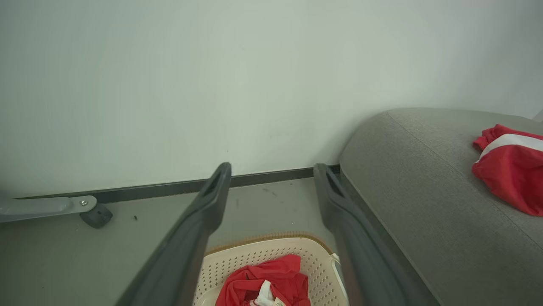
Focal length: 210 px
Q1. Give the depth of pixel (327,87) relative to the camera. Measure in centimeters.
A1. 50.2 centimeters

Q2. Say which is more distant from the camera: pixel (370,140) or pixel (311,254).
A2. Pixel (370,140)

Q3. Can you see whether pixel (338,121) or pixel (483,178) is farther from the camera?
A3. Pixel (338,121)

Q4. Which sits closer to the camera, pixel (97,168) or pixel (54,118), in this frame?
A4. Pixel (54,118)

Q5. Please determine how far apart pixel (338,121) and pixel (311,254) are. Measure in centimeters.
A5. 37.2 centimeters

